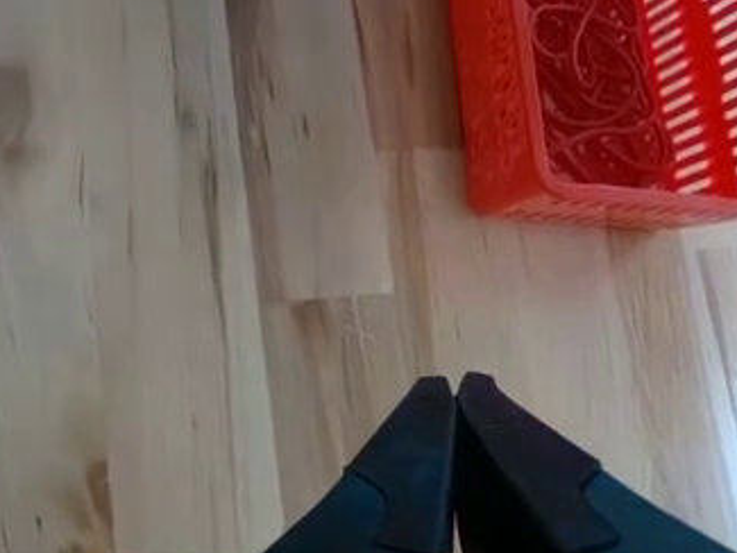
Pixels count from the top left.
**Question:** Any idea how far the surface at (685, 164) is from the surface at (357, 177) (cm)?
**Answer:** approx. 13.1 cm

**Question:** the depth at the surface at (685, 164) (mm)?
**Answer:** approx. 277 mm

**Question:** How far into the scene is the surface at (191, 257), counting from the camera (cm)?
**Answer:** approx. 21.1 cm

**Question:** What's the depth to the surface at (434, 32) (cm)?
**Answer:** approx. 26.4 cm

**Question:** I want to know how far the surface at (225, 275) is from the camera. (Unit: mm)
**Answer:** approx. 214 mm

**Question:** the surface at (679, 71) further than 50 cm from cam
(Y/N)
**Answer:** N

